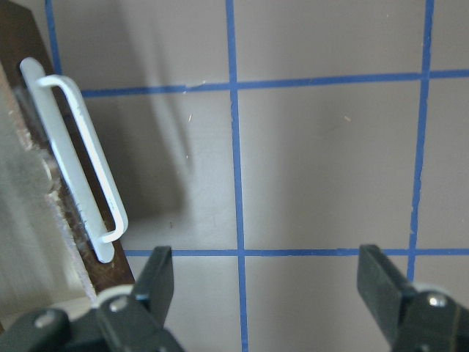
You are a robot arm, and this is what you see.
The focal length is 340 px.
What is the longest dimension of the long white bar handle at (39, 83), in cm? About 16.3 centimeters.
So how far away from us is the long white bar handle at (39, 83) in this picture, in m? About 0.305 meters.
